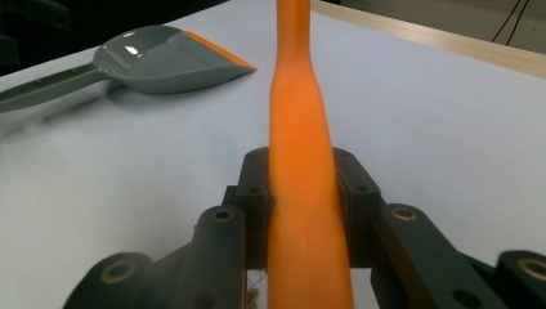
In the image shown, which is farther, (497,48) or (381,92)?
(497,48)

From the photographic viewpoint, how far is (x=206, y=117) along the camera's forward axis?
276mm

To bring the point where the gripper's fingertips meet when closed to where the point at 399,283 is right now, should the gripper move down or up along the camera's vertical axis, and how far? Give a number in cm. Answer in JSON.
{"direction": "down", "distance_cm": 2.2}

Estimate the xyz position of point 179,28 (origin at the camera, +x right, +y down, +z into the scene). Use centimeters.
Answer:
(-15.3, -20.6, 45.9)

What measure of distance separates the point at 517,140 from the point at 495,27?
1.212m

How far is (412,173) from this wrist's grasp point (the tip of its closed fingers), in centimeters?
13.2

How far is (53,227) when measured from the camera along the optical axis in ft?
0.653

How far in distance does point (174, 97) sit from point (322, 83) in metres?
0.163

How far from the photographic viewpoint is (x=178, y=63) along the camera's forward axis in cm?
36.1

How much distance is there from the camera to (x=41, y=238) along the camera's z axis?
19.3 cm

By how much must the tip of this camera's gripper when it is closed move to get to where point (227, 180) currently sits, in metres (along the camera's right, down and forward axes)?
(-0.044, 0.014, 0.103)

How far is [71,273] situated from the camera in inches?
6.80

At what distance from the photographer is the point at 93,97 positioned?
1.068 ft

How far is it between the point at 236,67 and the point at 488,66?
0.270m

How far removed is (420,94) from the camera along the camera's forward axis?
0.887 ft

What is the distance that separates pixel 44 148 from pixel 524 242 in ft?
1.254

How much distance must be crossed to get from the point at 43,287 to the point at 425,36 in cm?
48.9

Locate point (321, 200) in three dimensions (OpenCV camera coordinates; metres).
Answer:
(0.014, 0.014, 0.083)

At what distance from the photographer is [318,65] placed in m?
0.330

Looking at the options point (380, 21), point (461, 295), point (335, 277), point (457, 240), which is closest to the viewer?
point (461, 295)

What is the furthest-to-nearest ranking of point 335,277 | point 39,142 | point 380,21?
point 380,21 → point 39,142 → point 335,277

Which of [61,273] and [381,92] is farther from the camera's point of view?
[381,92]

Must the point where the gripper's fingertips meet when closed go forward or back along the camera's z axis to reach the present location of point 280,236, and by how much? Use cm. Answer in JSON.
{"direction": "back", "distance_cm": 3.5}

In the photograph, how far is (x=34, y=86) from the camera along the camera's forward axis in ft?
0.910

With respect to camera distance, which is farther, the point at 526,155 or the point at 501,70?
the point at 501,70

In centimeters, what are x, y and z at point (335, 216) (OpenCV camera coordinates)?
(1.8, 1.8, 8.0)

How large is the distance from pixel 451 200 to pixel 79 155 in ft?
0.999
